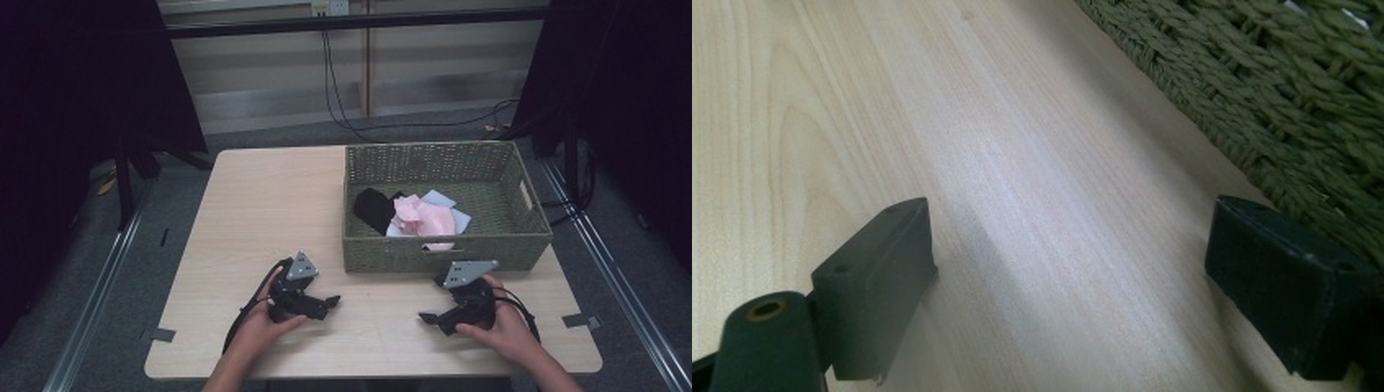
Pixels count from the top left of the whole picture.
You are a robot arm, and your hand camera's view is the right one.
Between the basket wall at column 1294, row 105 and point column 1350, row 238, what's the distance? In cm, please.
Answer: Roughly 3.7 cm
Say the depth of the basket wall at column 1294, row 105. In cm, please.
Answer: Roughly 8.9 cm
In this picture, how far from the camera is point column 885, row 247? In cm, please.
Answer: Roughly 6.9 cm
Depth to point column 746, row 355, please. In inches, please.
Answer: Roughly 2.0 in
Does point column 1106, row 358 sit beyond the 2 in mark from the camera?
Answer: Yes
